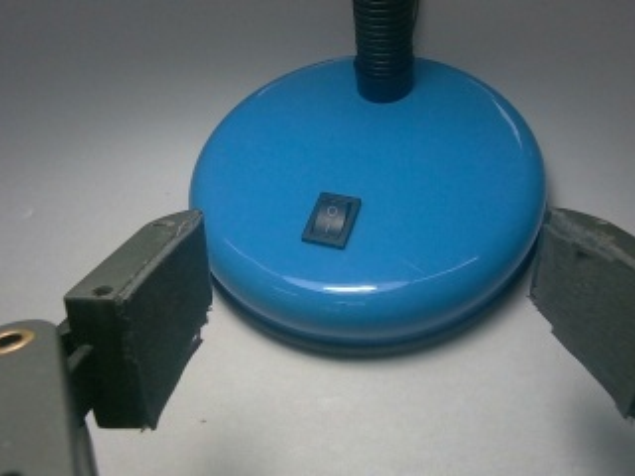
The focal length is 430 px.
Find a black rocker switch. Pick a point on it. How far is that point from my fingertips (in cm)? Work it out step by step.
Where the fingertips would meet: pixel (374, 262), depth ≈ 11.2 cm
Black rocker switch: pixel (328, 229), depth ≈ 14.6 cm
Forward = object depth − fingertip depth = 14.6 − 11.2 = 3.4 cm
Right of the fingertips ≈ -1.3 cm
Down from the fingertips ≈ -0.9 cm
Total distance = √(forward² + right² + down²) = √(3.4² + (-1.3)² + (-0.9)²) = 3.7 cm
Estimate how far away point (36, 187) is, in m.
0.210
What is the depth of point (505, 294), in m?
0.154
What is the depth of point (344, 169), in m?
0.162
